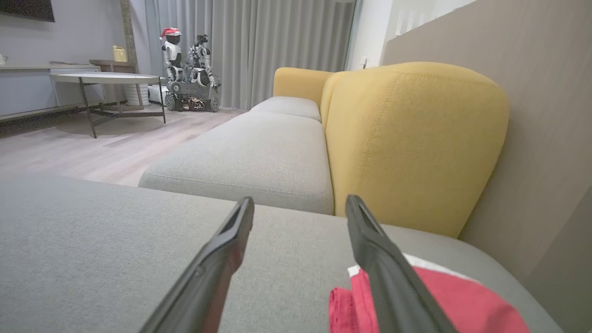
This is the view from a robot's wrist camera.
Weighing point (243, 156) against point (327, 40) for camera distance, the nearer is point (243, 156).
Along the camera's viewing axis, point (313, 132) is 1.183 metres out.
Depth-wise, of point (122, 96) and point (187, 296), the nearer is point (187, 296).
